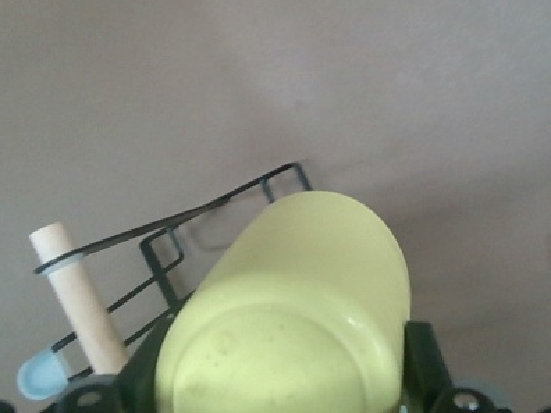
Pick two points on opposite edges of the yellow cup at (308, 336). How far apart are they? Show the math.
Actual span ~ 5.8 cm
Edges: (166, 336), (402, 336)
Apparent span = 402 - 166 = 236 px
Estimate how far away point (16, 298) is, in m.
0.418
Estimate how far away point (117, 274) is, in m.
0.401
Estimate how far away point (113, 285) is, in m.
0.403
